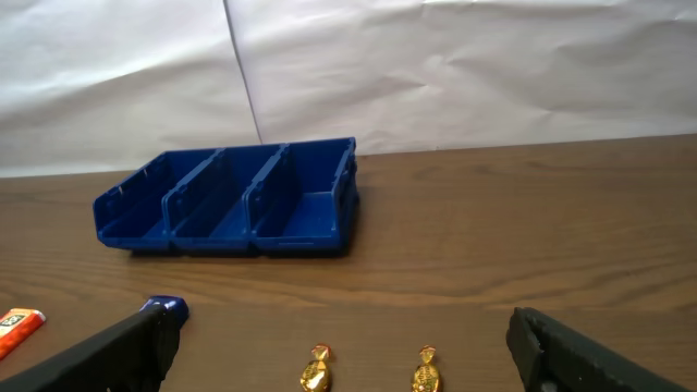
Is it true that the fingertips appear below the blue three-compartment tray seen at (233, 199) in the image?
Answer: Yes.
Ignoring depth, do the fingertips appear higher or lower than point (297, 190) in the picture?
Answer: The fingertips are lower in the picture.
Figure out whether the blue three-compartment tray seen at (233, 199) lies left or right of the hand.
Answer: From what I can see, left.
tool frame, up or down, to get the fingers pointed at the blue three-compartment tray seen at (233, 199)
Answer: Move the gripper down.
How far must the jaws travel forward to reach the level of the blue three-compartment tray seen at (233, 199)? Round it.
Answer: 38 centimetres more.
